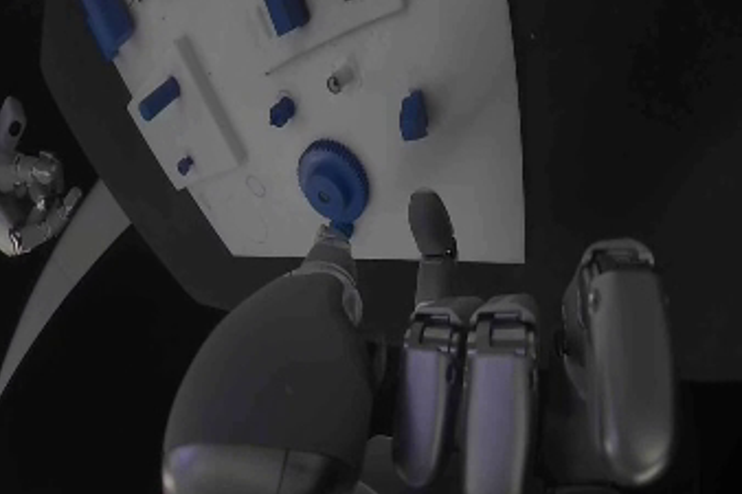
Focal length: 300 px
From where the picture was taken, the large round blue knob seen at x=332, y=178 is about 21.5 cm away.
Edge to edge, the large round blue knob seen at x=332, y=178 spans 5.9 cm.
